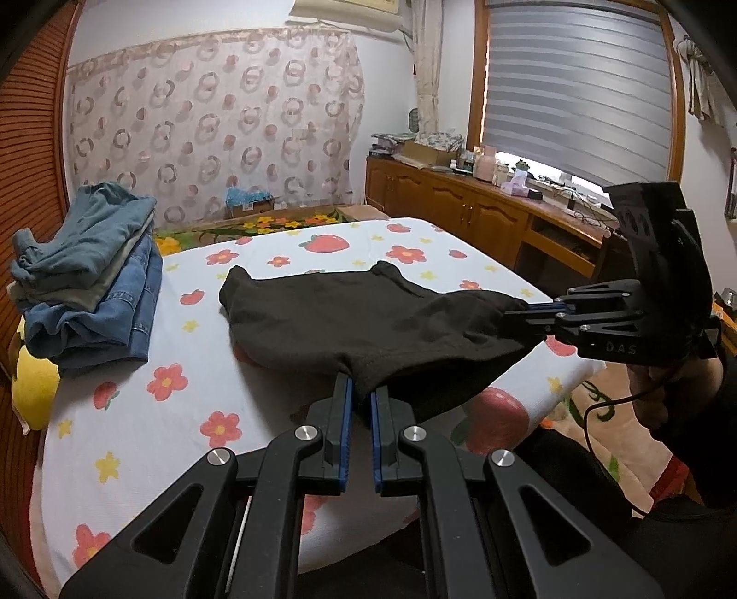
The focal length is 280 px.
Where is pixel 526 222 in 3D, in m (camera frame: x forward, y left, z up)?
(1.124, -0.773, 0.416)

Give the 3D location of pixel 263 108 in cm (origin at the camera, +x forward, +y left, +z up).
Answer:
(144.8, 63.9, 134.2)

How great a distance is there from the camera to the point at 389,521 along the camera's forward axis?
14.2cm

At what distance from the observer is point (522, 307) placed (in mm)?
167

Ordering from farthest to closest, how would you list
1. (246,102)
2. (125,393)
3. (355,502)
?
(246,102), (125,393), (355,502)

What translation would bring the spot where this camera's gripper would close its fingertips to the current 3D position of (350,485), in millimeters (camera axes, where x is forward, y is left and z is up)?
(25, 6, -74)

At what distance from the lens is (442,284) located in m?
0.369

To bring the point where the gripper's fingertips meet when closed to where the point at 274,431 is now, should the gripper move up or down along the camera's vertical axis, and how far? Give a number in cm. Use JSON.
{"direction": "down", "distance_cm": 5.0}

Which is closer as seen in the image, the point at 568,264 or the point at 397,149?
the point at 568,264

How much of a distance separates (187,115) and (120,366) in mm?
1854

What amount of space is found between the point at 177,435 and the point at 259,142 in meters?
1.946

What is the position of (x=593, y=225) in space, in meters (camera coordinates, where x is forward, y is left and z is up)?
(1.041, -1.186, 0.443)

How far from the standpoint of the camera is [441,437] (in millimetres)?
74

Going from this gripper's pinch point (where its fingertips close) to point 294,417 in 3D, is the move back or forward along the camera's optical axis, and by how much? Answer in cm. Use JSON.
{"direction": "forward", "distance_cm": 6.4}

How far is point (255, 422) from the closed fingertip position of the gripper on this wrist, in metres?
0.106

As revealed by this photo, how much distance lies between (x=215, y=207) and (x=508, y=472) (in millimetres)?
2063

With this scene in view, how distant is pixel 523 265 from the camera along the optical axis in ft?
4.183

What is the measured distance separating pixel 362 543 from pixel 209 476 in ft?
0.438

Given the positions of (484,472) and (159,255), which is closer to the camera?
(484,472)

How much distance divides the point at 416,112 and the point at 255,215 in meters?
1.504

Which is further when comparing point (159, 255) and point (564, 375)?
point (159, 255)

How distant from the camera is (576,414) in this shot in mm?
465

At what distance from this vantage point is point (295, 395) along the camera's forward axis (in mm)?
211

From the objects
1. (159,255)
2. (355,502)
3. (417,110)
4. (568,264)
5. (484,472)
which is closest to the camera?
(484,472)

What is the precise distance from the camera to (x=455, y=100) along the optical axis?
1.536 metres

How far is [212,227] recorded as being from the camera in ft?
3.839

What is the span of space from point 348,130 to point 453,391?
7.037 feet
